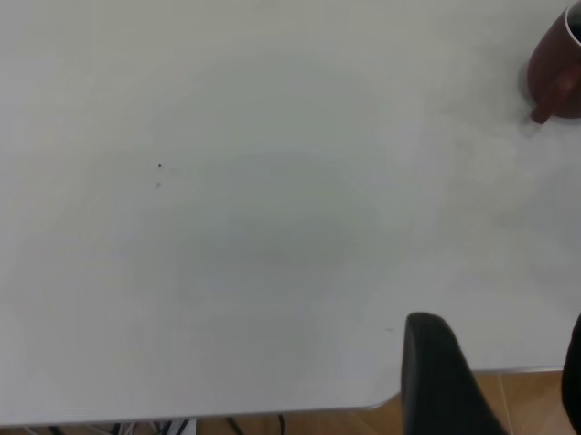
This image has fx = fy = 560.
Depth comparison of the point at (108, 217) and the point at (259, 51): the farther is the point at (259, 51).
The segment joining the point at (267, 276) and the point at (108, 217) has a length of 157 mm.
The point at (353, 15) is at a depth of 630 mm.
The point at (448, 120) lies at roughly 569 mm from the camera.
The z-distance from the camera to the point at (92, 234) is 509 mm.
